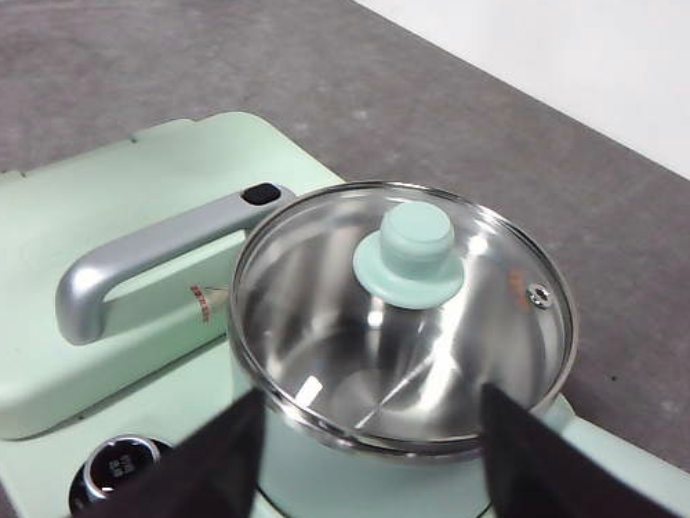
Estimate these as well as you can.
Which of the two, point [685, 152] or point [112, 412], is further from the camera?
point [685, 152]
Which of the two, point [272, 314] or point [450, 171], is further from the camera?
point [450, 171]
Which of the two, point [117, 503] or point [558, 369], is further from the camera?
point [558, 369]
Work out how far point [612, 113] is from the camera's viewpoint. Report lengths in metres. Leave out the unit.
0.681
